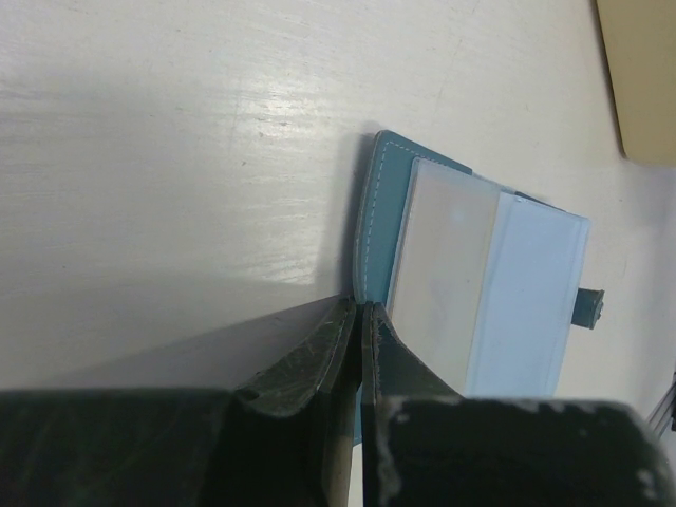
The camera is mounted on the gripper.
camera-to-surface at x=379, y=297 distance: 15.5 centimetres
dist the surface at x=80, y=48 to the surface at x=614, y=279: 38.1 centimetres
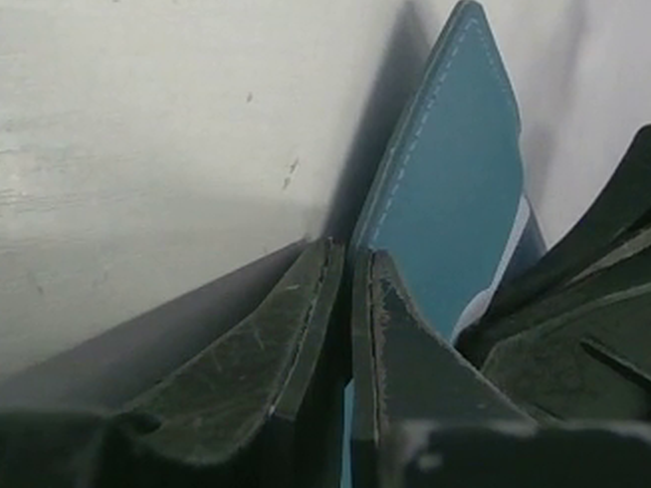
camera-to-surface at x=221, y=166 distance: 12.1 centimetres
dist the surface at x=305, y=417 to the surface at x=650, y=10: 49.3 centimetres
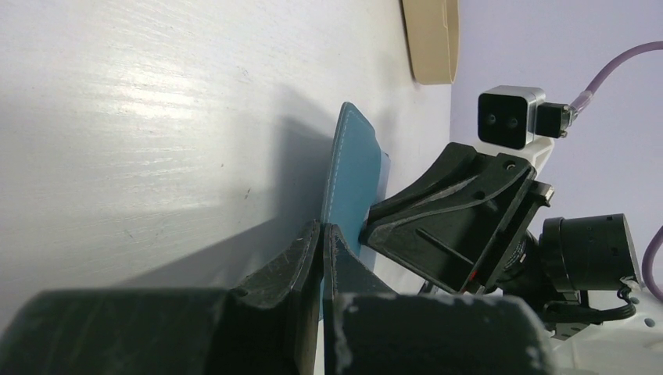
camera-to-surface at x=536, y=94 distance: 24.3 centimetres
dist the surface at x=206, y=228 to the surface at x=536, y=94: 24.1 centimetres
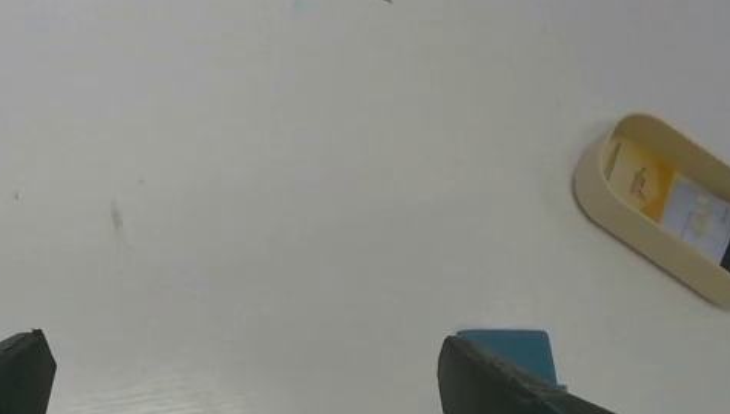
camera-to-surface at x=521, y=186 distance: 60.0 centimetres
dist the surface at x=282, y=407 to the surface at x=351, y=363: 6.1 centimetres
